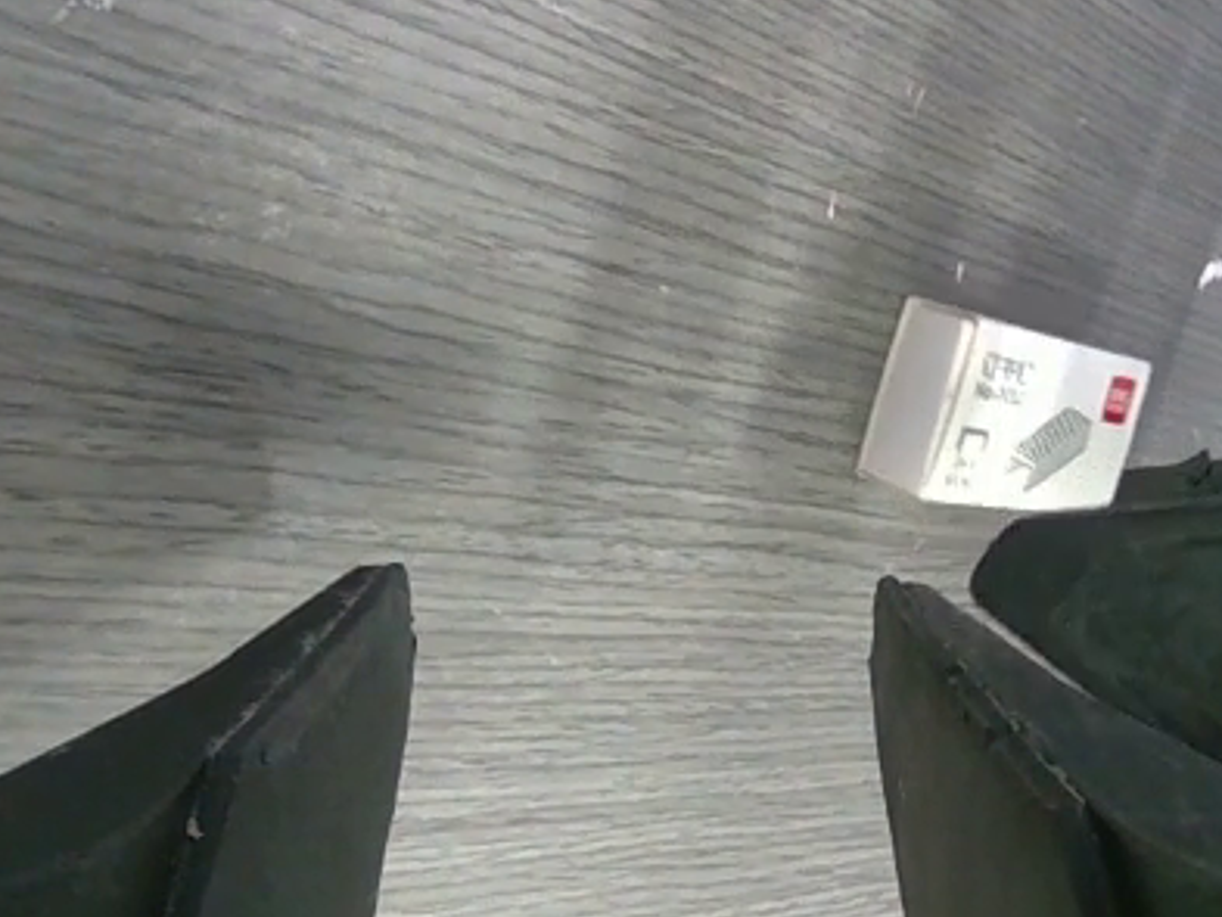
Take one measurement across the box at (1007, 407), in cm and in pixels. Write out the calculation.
Actual span ≈ 3.0 cm
Edges: (981, 505), (1029, 332)
Span in pixels = √((1029 - 981)² + (505 - 332)²) = 180 px
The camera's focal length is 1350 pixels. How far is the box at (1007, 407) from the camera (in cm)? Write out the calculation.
Depth = focal length · actual span / span in pixels = 1350 · 3.0 / 180 = 22.5 cm
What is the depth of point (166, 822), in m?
0.08
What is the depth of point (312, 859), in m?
0.11
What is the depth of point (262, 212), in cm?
14.8
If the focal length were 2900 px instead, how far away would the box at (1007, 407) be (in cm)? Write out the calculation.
Depth = focal length · actual span / span in pixels = 2900 · 3.0 / 180 = 48.3 cm
